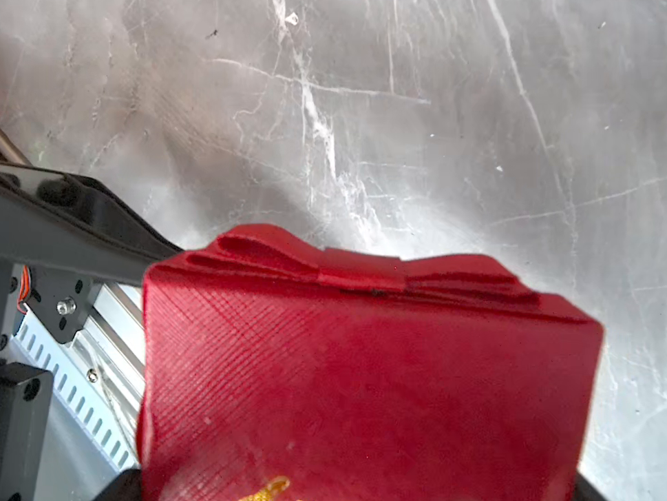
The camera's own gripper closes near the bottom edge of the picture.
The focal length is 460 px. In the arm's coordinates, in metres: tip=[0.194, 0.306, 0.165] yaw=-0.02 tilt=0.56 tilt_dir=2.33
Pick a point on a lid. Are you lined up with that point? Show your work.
Lid: pixel (365, 383)
Spot straight below the gripper: (350, 492)
Error right in the image ≈ 0.006 m
Error up in the image ≈ 0.026 m
Image right, in the arm's axes = (cos(yaw), sin(yaw)) = (cos(-0.02), sin(-0.02)) = (1.000, -0.020)
Image up, in the arm's axes = (-sin(yaw), cos(yaw)) = (0.020, 1.000)
Move = error right × image right + error up × image up = 0.006 × (1.000, -0.020) + 0.026 × (0.020, 1.000) = (0.007, 0.026) m
Goal = tip + move = (0.194, 0.306) + (0.007, 0.026) = (0.201, 0.332) m
Distance to move = √(0.007² + 0.026²) = 0.027 m
Lined up (within 0.02 m)? 0.027 ≥ 0.02, so no
